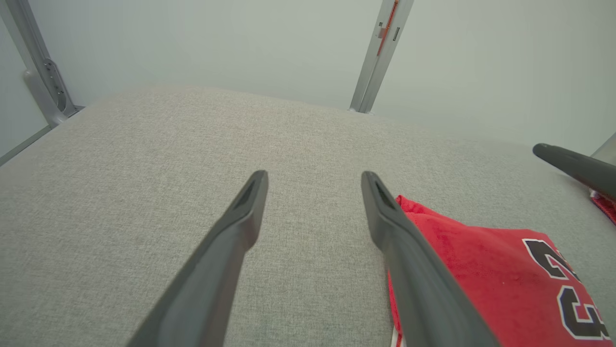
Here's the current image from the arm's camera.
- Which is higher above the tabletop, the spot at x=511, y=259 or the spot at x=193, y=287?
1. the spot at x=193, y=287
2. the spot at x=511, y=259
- 1. the spot at x=193, y=287
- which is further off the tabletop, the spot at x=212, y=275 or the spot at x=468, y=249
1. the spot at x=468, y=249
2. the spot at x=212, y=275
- 2. the spot at x=212, y=275
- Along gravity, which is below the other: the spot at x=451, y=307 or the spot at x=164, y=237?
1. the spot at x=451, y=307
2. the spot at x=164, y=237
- 2. the spot at x=164, y=237
